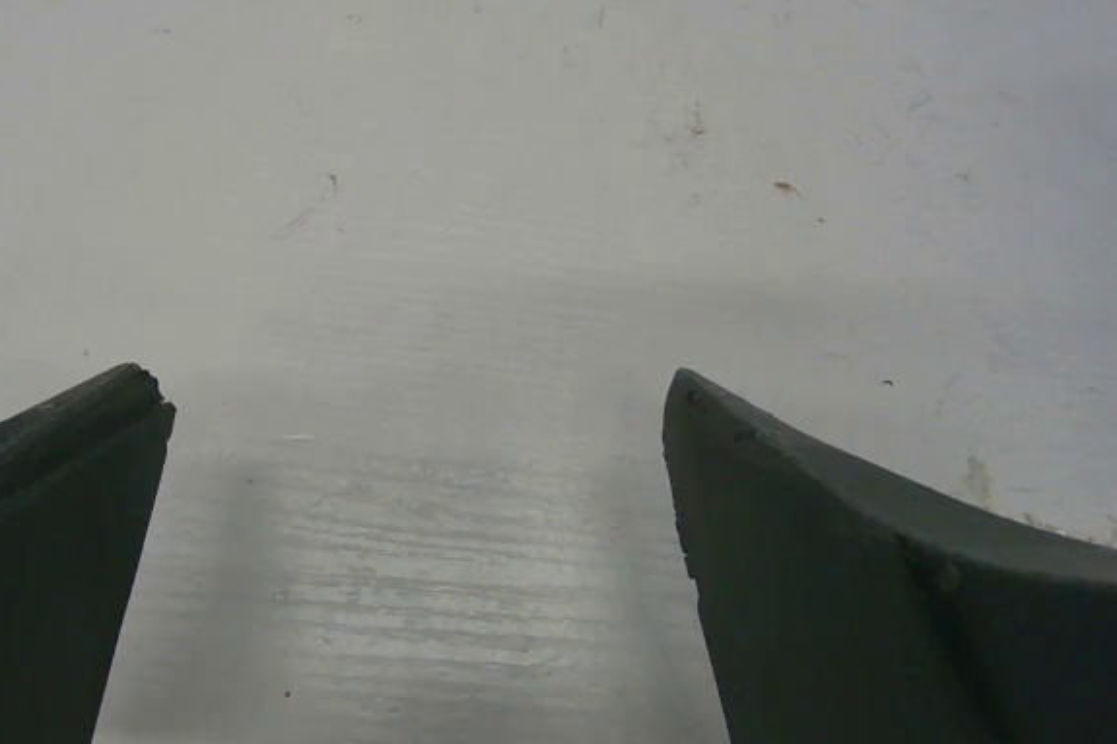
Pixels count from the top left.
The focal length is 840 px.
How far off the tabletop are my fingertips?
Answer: 1.6 in
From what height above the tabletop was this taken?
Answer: 7.2 in
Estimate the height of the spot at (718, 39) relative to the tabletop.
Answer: 0.0 in
